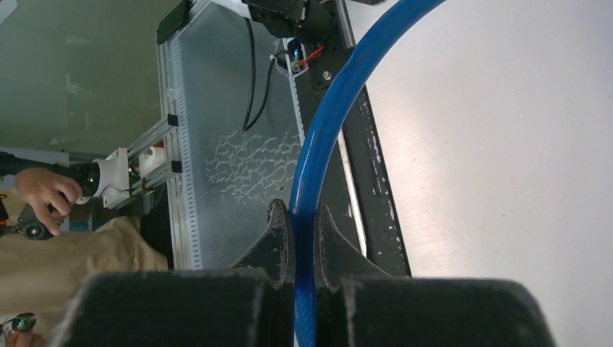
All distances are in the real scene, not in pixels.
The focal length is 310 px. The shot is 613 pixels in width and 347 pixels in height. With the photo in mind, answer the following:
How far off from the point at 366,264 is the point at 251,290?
2.03 inches

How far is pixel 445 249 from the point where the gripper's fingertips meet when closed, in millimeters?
281

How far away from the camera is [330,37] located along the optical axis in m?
0.481

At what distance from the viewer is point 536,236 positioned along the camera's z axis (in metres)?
0.313

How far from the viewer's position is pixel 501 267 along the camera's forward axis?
1.083ft

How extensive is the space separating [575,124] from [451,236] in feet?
0.540

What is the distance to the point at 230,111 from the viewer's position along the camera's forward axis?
64.2 centimetres

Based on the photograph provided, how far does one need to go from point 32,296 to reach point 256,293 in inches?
37.08

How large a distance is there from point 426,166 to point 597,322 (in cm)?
21.3

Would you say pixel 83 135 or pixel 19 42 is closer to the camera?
pixel 19 42

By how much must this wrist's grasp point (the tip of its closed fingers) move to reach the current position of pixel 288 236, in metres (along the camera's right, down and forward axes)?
(-0.005, 0.003, -0.049)

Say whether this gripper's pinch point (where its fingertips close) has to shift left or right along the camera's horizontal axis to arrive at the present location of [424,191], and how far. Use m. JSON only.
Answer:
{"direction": "right", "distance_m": 0.145}

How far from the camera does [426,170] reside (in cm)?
38.7

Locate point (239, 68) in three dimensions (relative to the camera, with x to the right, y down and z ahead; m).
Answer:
(-0.141, -0.214, 0.631)

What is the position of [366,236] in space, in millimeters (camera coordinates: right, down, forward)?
(79, 87, 432)

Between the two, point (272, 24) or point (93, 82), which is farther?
point (93, 82)

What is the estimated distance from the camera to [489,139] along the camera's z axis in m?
0.345

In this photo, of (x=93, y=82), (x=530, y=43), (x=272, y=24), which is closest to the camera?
(x=530, y=43)

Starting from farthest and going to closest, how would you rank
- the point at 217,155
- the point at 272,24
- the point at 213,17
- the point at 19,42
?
the point at 19,42 > the point at 213,17 > the point at 217,155 > the point at 272,24

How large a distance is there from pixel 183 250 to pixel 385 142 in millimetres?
543

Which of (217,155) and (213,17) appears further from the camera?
(213,17)

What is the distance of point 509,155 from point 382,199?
15.6 cm

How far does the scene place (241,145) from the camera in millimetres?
615

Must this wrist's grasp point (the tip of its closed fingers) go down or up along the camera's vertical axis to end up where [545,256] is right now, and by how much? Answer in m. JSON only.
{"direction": "down", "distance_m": 0.065}

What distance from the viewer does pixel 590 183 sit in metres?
0.289

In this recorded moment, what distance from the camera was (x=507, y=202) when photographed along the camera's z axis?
0.330m

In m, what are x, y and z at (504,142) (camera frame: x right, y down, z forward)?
(0.212, -0.034, 0.334)
